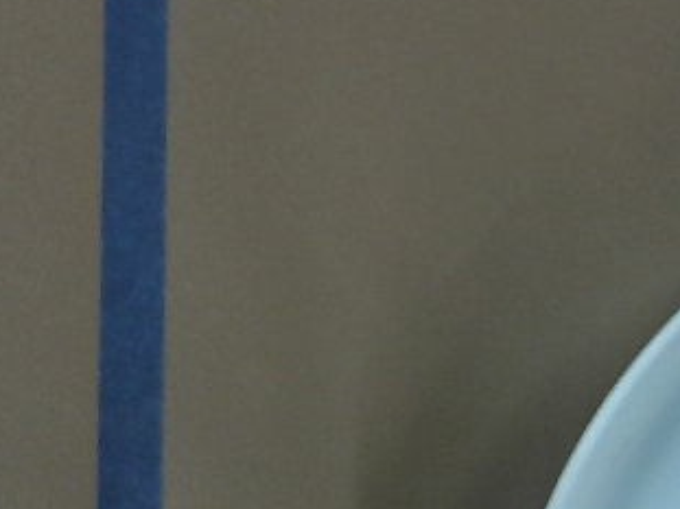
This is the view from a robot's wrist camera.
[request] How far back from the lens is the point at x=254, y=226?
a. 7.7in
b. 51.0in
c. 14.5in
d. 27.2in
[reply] a
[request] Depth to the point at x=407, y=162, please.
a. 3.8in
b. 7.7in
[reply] b
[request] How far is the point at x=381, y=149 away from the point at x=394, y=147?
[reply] 0.1in.
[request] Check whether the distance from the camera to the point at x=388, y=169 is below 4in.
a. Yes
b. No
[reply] b
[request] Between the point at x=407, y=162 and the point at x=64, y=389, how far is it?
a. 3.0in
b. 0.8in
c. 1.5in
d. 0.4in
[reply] a
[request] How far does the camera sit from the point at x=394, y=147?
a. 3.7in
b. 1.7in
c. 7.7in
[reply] c
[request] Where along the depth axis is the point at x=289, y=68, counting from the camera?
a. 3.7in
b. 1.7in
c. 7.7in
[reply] c
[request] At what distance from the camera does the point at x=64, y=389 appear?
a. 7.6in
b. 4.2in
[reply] a
